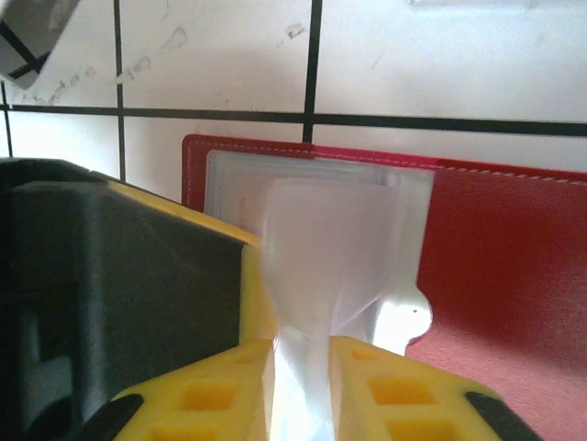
Which is farther out, the surface at [102, 19] or the surface at [556, 154]?
Answer: The surface at [102, 19] is the farther one.
Guess how far the surface at [518, 374] is from the lens. I need it in metres.
Answer: About 0.113 m from the camera.
How far is it from the surface at [199, 82] over to the surface at [102, 19], in metres?
Answer: That's roughly 0.065 m.
The surface at [199, 82] and the surface at [453, 219]: which is further from the camera?
Answer: The surface at [199, 82] sits farther back.
nearer the camera? the surface at [413, 207] or the surface at [205, 80]
Answer: Closer: the surface at [413, 207]
Straight-line distance, the surface at [556, 154] to the surface at [518, 374], in metres?
Answer: About 0.068 m, straight-line.
